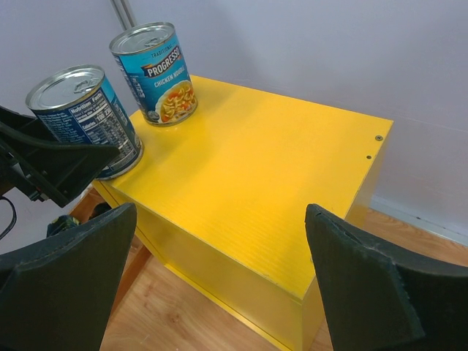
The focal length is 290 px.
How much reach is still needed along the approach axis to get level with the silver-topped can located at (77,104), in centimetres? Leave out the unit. 15.4
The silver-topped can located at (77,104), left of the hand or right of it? left
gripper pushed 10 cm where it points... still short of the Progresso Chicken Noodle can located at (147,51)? yes
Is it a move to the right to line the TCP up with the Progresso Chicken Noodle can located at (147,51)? no
